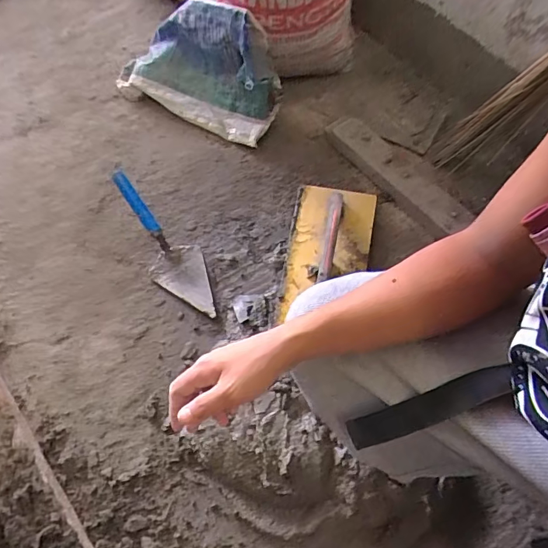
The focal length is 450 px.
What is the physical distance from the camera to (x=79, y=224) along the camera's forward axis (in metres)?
0.91

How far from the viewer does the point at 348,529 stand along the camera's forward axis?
658 millimetres

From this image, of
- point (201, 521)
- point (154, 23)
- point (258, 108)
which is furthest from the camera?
point (154, 23)

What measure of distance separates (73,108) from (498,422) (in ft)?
3.57

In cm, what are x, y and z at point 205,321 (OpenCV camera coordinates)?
(-12.3, 8.6, 81.5)

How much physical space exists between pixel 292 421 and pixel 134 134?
0.71 metres

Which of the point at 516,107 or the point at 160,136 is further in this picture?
the point at 160,136

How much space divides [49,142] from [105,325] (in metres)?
0.48

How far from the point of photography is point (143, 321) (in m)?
0.82

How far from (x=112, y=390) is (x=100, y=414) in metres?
0.04

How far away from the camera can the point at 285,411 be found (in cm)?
70.1

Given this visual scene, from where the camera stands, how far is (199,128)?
3.346ft

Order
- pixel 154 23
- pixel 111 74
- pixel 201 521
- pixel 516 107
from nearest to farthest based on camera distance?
pixel 201 521
pixel 516 107
pixel 111 74
pixel 154 23

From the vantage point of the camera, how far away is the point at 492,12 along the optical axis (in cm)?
86.0

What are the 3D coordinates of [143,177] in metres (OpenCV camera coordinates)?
(-0.278, -0.206, 0.970)

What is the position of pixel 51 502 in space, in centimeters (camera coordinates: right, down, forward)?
(-32.2, 33.0, 65.2)

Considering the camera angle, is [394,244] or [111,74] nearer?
[394,244]

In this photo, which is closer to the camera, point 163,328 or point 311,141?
point 163,328

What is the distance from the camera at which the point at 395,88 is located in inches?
44.26

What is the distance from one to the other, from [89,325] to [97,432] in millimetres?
192

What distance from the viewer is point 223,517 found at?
671 mm

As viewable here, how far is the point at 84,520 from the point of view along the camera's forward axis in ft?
2.21

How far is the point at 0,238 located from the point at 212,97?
53.8 cm
